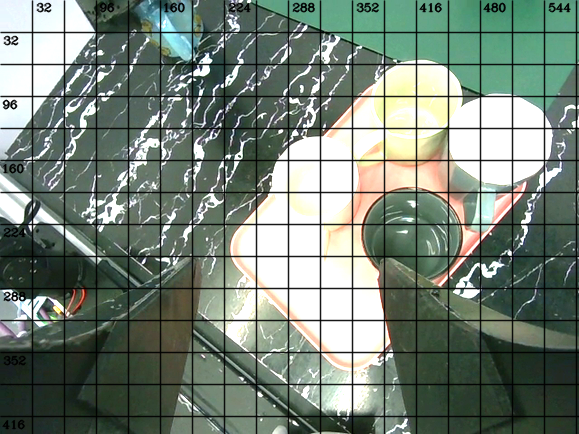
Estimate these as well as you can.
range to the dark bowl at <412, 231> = 39.1 cm
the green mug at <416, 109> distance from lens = 41.1 cm
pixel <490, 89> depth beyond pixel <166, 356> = 31.9 cm
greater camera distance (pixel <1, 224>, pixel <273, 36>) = Pixel <273, 36>
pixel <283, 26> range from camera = 52.1 cm
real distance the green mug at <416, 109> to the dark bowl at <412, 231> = 14.4 cm
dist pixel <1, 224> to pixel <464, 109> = 50.1 cm
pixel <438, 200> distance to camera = 32.8 cm
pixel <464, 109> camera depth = 31.3 cm
